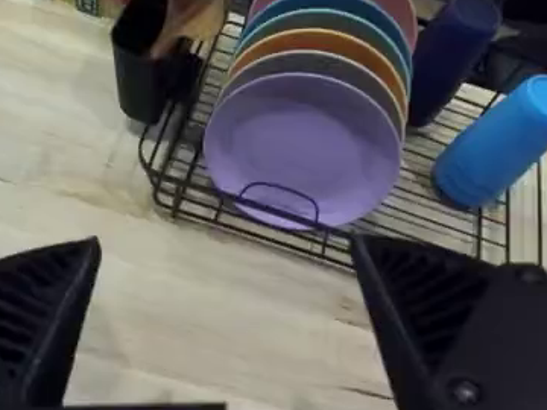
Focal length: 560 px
1. Calculate the distance from the rack near [227, 198] to point [184, 305].
Around 4.2 inches.
2. Identify whichever of the rack near [227, 198] and point [60, 20] lies farther from the camera.
Point [60, 20].
3. Check which of point [328, 398] and point [126, 126] is farther from the camera.
Point [126, 126].
4. Distance of point [146, 201] from the lens?
Around 21.3 inches.
5. Judging from the image, how far is point [290, 387] from point [328, 398]?
Around 1.4 inches.
6. What's the range from the camera to point [184, 305]?
Around 19.8 inches.
